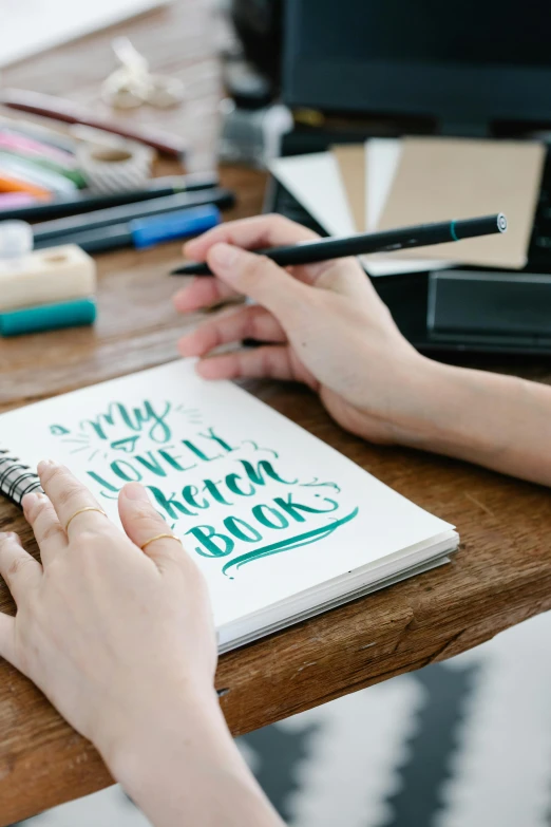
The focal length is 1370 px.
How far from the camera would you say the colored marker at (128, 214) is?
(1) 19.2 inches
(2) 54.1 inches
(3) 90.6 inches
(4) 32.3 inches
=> (4) 32.3 inches
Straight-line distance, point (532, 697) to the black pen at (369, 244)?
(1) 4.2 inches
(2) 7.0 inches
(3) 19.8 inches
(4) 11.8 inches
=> (3) 19.8 inches
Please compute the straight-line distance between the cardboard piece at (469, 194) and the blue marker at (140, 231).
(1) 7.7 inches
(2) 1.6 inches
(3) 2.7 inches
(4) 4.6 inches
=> (1) 7.7 inches
